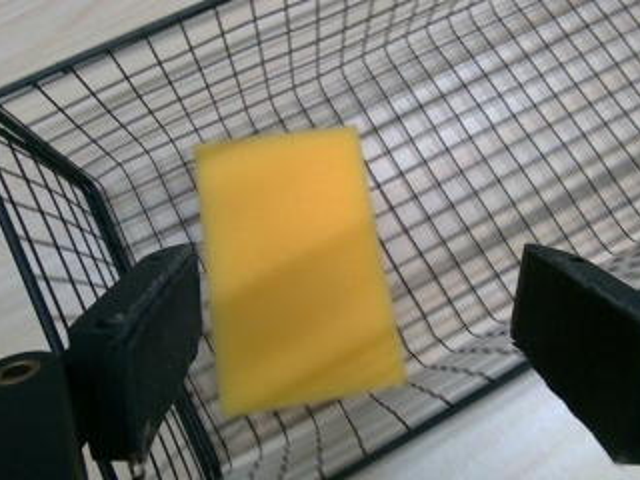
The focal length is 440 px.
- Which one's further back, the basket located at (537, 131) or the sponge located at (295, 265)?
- The basket.
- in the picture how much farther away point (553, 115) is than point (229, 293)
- About 5.4 centimetres.
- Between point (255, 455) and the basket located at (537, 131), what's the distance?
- About 20.3 centimetres.
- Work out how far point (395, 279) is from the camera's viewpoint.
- About 20.1 centimetres.
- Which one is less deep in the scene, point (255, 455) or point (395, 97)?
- Point (255, 455).
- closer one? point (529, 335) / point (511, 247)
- Point (529, 335).
